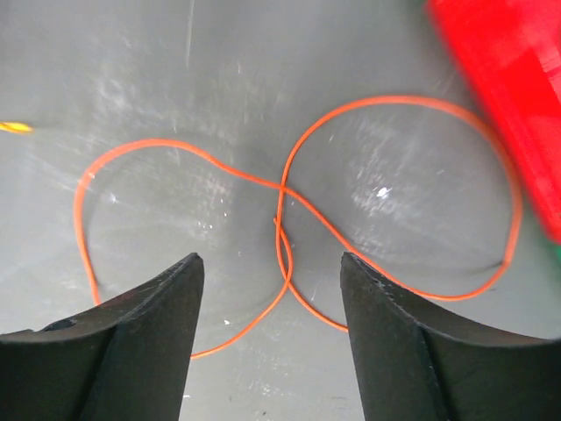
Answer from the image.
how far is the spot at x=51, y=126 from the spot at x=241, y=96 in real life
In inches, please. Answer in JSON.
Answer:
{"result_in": 3.9}
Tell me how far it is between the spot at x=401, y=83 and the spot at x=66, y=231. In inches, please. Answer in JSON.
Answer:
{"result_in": 7.7}
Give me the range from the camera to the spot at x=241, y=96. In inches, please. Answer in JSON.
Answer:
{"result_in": 6.6}
